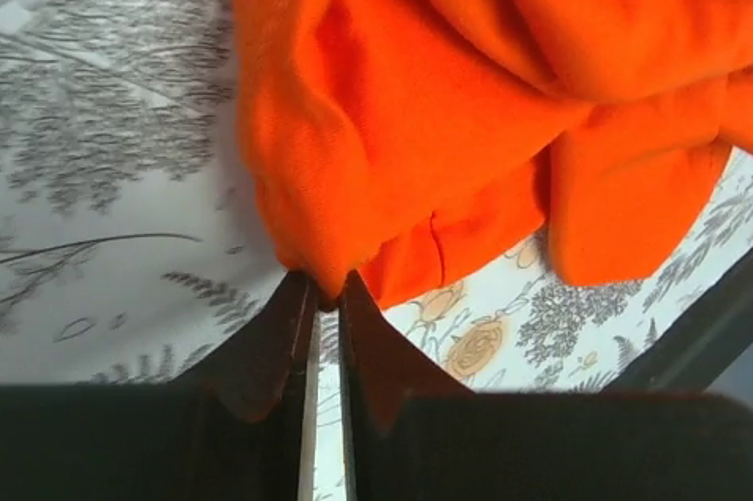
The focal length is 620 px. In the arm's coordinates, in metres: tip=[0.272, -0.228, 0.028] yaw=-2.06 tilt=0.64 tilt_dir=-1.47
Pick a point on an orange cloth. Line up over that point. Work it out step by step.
Orange cloth: at (513, 24)
Going straight down, the gripper lands at: (325, 278)
Offset right in the image ≈ 0.042 m
Offset up in the image ≈ 0.057 m
Image right, in the arm's axes = (cos(yaw), sin(yaw)) = (cos(-2.06), sin(-2.06)) = (-0.470, -0.883)
Image up, in the arm's axes = (-sin(yaw), cos(yaw)) = (0.883, -0.470)
Move = offset right × image right + offset up × image up = 0.042 × (-0.470, -0.883) + 0.057 × (0.883, -0.470) = (0.031, -0.064) m
Target = tip + move = (0.272, -0.228) + (0.031, -0.064) = (0.303, -0.292) m
Distance to move = √(0.031² + (-0.064)²) = 0.071 m
Lined up before moving (within 0.02 m)? 0.071 ≥ 0.02, so no
